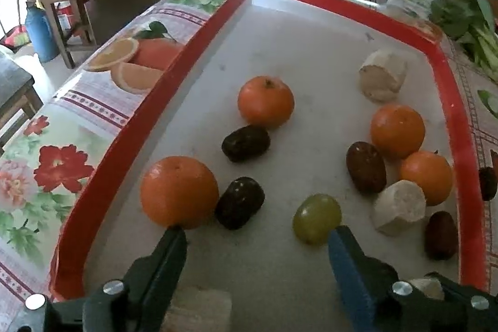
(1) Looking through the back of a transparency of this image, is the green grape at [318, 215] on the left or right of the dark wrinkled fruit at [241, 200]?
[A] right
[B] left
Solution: B
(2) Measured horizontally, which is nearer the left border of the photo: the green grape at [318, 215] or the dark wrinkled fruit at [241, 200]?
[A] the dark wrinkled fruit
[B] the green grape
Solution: A
